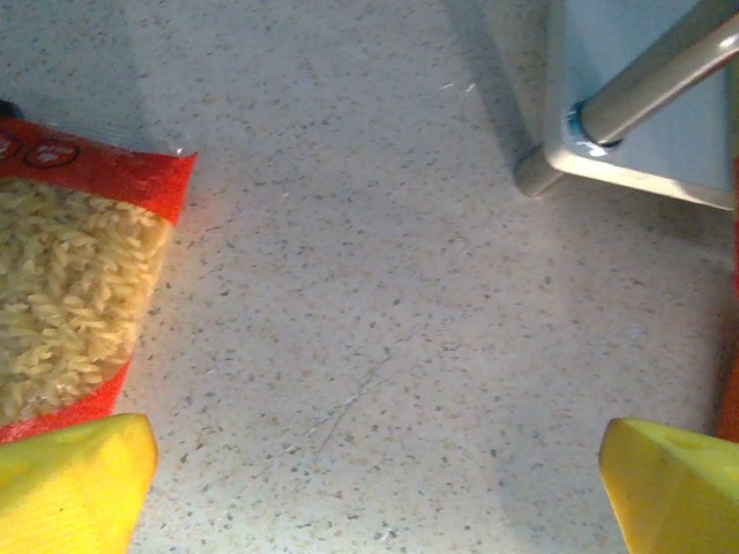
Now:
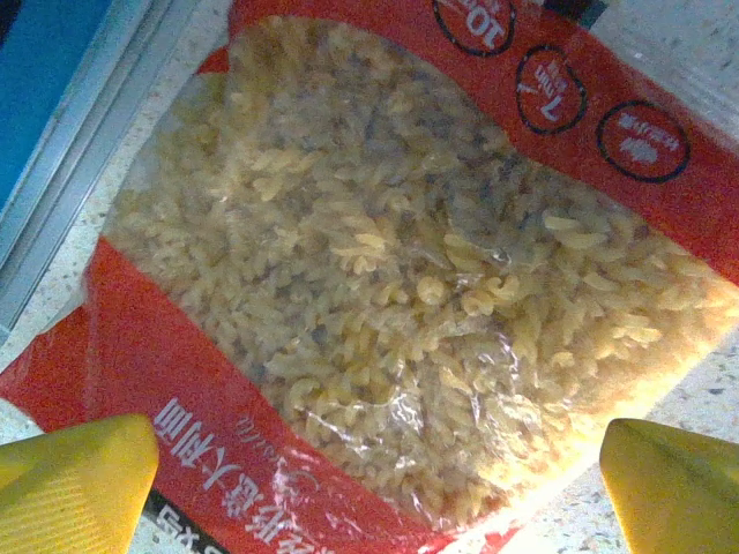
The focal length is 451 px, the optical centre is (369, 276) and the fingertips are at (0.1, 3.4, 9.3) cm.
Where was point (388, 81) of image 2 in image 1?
out of view
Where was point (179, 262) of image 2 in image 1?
out of view
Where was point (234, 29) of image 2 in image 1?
out of view
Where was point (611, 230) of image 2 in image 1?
[36, 193]
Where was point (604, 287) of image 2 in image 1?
[43, 222]
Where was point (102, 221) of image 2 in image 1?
out of view
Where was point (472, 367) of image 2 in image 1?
out of view
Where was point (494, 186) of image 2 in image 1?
out of view
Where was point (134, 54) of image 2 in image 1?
out of view
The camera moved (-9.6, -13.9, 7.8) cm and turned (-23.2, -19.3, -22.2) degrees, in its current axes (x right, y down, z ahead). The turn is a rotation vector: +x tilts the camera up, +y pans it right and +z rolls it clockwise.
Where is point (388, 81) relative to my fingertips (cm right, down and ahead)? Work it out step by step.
In image 1: out of view, so can't triangulate
Estimated depth ≈ 11.7 cm
Right of the camera = (x - centre x) · depth / focal length = (388 - 369) · 11.7 / 451 = 0.5 cm
Down from the camera = (y - centre y) · depth / focal length = (81 - 276) · 11.7 / 451 = -5.1 cm
Offset = (right, down, depth) - fingertips = (0.5, -5.1, 11.7) - (0.1, 3.4, 9.3) = (0.4, -8.5, 2.4) cm
Would the fingertips close on that exact spot? no
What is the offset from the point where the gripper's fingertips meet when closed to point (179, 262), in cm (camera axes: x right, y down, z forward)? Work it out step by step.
In image 1: out of view, so can't triangulate
Estimated depth ≈ 13.8 cm
Right of the camera = (x - centre x) · depth / focal length = (179 - 369) · 13.8 / 451 = -5.8 cm
Down from the camera = (y - centre y) · depth / focal length = (262 - 276) · 13.8 / 451 = -0.4 cm
Offset = (right, down, depth) - fingertips = (-5.8, -0.4, 13.8) - (0.1, 3.4, 9.3) = (-5.9, -3.8, 4.5) cm
Would the fingertips close on that exact spot? no
